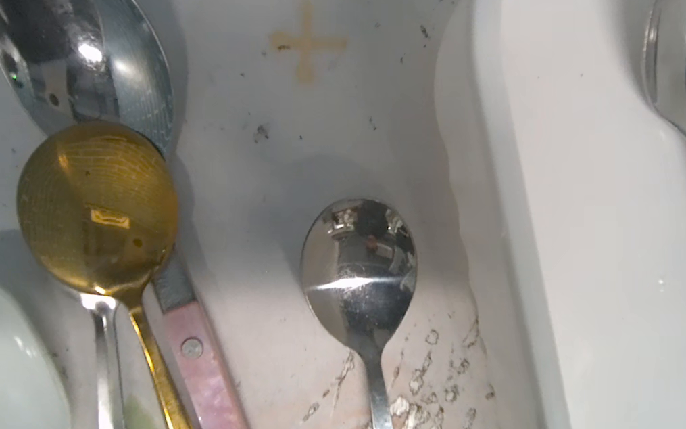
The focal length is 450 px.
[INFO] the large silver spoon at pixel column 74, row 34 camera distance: 11.5 cm
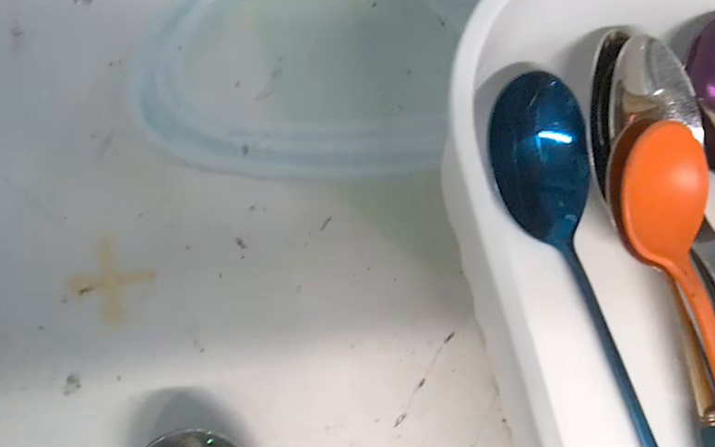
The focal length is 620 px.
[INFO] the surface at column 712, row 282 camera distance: 20.4 cm
